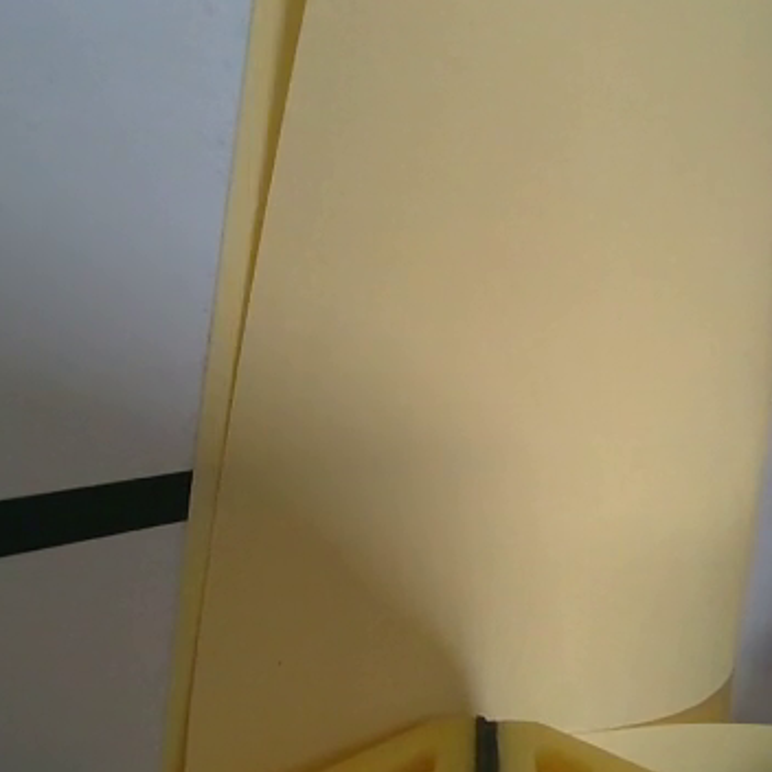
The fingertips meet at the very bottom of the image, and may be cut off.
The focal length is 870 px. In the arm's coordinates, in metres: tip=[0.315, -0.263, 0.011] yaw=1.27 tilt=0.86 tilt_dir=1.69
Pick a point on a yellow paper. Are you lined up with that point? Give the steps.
Yellow paper: at (501, 415)
Going straight down, the gripper lands at: (457, 750)
Offset right in the picture ≈ 0.006 m
Offset up in the picture ≈ 0.037 m
Picture right, in the arm's axes = (cos(yaw), sin(yaw)) = (cos(1.27), sin(1.27)) = (0.296, 0.955)
Picture up, in the arm's axes = (-sin(yaw), cos(yaw)) = (-0.955, 0.296)
Move = offset right · picture right + offset up · picture up = 0.006 · (0.296, 0.955) + 0.037 · (-0.955, 0.296) = (-0.034, 0.017) m
Goal = tip + move = (0.315, -0.263) + (-0.034, 0.017) = (0.281, -0.246) m
Length of the move = √((-0.034)² + 0.017²) = 0.038 m
Lined up (within 0.02 m)? 0.038 ≥ 0.02, so no
